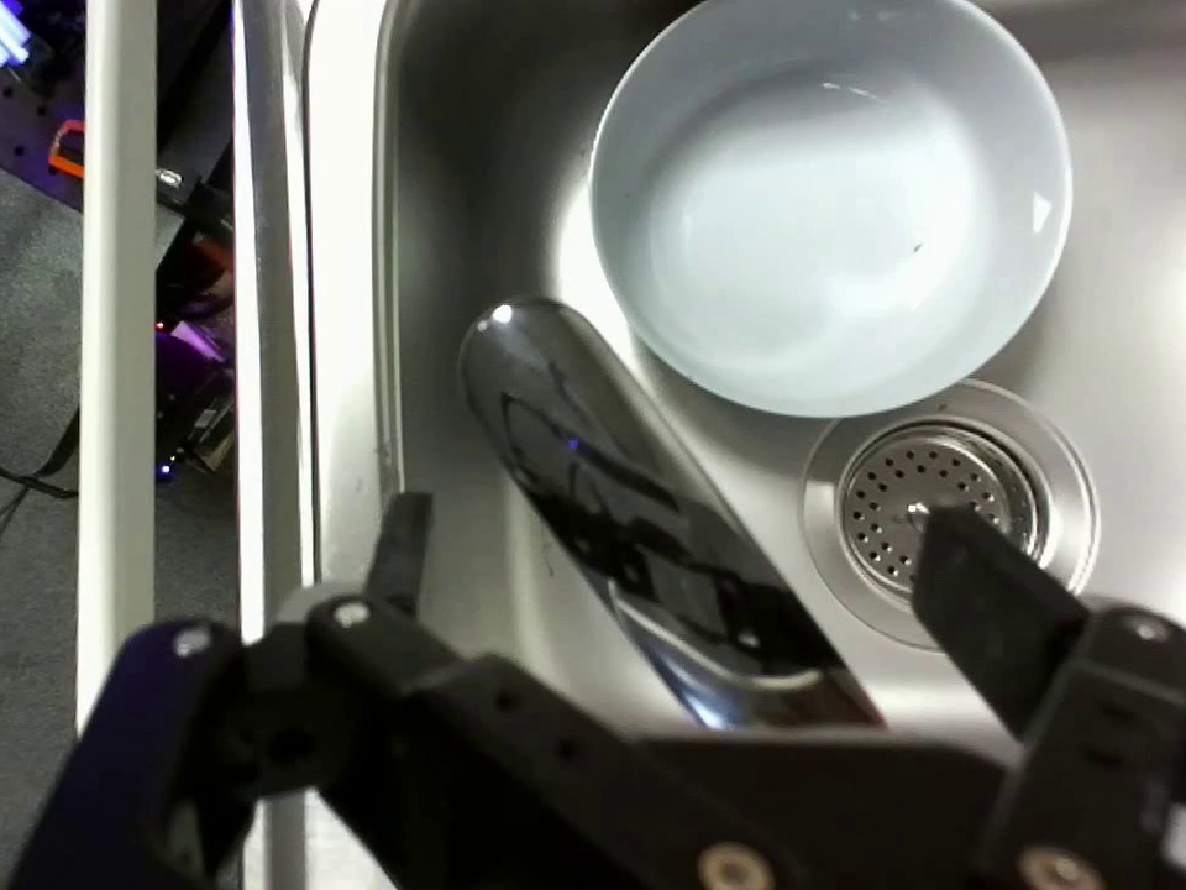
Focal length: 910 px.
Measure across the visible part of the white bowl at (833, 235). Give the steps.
Actual span ≈ 17.6 cm
Edge pixels: (592, 209), (1070, 209)
Span in pixels = 1070 − 592 = 478 px
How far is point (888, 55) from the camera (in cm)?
37.9
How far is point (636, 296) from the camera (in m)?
0.40
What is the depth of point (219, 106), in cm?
50.2
